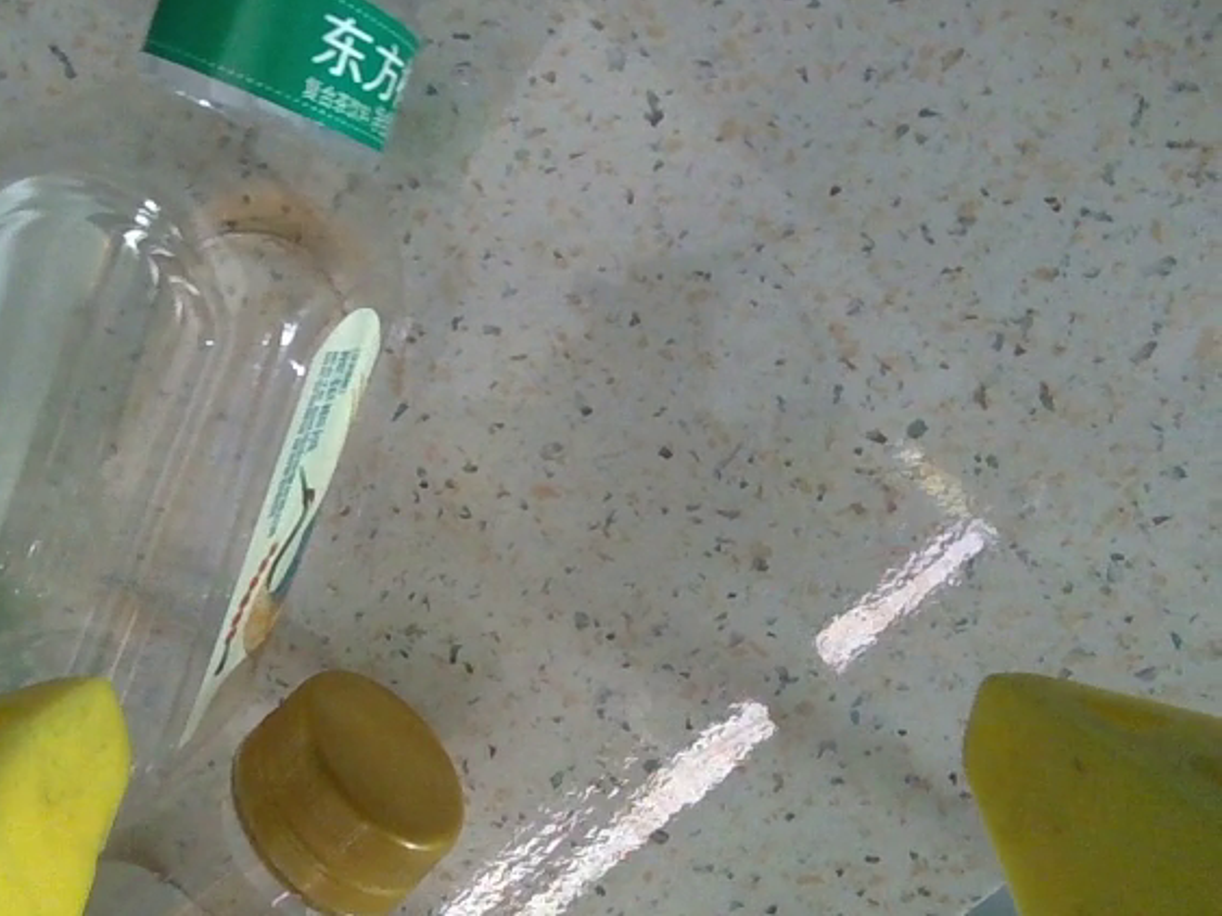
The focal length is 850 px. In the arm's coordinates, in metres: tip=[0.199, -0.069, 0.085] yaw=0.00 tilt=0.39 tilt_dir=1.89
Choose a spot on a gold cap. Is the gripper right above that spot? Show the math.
Gold cap: pixel (348, 793)
Going straight down, the gripper lands at: (590, 545)
Offset right in the picture: about -0.037 m
Offset up in the picture: about -0.032 m
Picture right, in the arm's axes = (cos(yaw), sin(yaw)) = (cos(0.00), sin(0.00)) = (1.000, 0.000)
Picture up, in the arm's axes = (-sin(yaw), cos(yaw)) = (0.000, 1.000)
Move = offset right * picture right + offset up * picture up = -0.037 * (1.000, 0.000) + (-0.032) * (0.000, 1.000) = (-0.037, -0.032) m
Target = tip + move = (0.199, -0.069) + (-0.037, -0.032) = (0.162, -0.101) m
Distance to move = sqrt((-0.037)^2 + (-0.032)^2) = 0.049 m
Lined up (within 0.02 m)? 0.049 >= 0.02, so no
